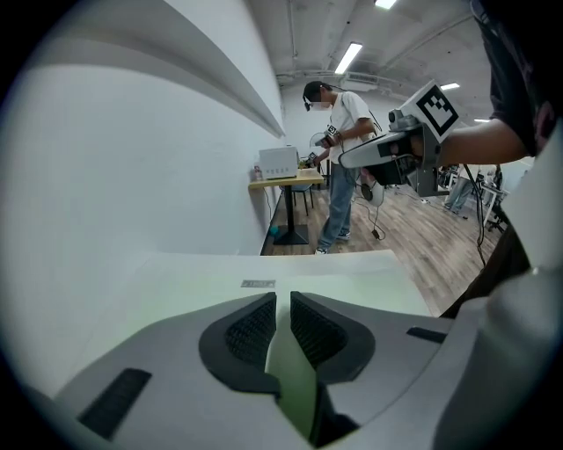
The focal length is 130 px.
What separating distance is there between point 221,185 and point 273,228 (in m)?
1.110

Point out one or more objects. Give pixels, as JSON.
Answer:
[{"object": "small grey label", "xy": [257, 284]}]

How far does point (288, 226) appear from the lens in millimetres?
1619

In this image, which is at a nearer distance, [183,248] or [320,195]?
[183,248]

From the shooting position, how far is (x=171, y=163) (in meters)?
0.353

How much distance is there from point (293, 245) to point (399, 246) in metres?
1.284

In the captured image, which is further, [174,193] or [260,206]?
[260,206]

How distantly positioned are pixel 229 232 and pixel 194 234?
272 mm

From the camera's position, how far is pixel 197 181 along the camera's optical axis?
49.3cm

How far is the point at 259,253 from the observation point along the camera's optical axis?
1299 mm

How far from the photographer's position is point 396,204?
2.222 meters

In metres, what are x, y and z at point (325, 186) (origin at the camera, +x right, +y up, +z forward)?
(1.186, 1.078, 3.520)

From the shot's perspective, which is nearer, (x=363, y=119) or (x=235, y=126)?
(x=363, y=119)

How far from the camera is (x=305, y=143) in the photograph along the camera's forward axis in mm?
3697

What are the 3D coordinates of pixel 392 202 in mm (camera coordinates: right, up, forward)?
(2334, 484, 2318)

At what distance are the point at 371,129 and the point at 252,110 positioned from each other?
1186mm

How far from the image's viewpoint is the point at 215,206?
628mm

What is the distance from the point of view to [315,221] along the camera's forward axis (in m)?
2.000
